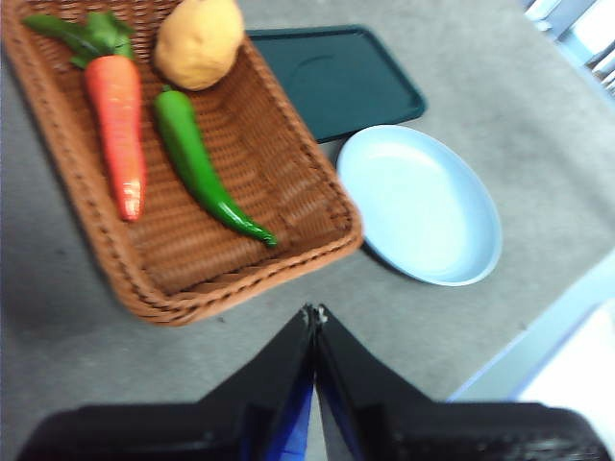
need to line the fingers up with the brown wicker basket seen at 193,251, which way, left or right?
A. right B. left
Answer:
B
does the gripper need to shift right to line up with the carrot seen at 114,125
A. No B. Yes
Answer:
A
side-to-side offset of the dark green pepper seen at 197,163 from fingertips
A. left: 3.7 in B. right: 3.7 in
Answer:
A
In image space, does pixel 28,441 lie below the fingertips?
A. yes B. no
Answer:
A
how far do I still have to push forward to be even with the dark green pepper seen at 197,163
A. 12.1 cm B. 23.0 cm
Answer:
B
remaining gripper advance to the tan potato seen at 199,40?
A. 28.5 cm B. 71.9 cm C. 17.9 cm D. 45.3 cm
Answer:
A
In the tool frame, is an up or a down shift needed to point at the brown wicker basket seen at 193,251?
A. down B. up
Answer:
A
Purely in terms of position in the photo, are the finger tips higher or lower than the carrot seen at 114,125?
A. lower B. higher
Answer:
A
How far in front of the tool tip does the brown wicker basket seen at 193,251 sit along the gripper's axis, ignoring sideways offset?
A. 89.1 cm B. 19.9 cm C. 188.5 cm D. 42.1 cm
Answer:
B
